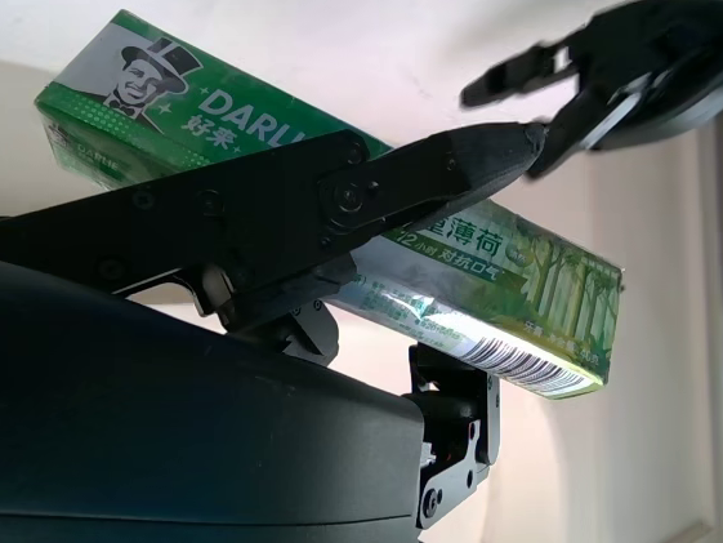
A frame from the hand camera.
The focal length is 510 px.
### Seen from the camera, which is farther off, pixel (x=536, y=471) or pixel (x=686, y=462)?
That would be pixel (x=686, y=462).

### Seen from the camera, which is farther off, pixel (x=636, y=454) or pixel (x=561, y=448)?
That would be pixel (x=636, y=454).

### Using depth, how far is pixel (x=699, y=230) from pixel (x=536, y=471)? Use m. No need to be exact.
~0.9 m

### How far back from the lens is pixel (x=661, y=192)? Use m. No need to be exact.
1.3 m, roughly.

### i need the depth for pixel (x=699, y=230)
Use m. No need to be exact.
1.4 m.

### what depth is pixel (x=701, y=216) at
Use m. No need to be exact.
I'd estimate 1.5 m.

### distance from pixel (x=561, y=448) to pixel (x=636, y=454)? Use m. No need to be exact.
I'd say 0.3 m.

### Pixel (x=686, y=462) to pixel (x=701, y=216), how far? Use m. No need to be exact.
My estimate is 0.7 m.

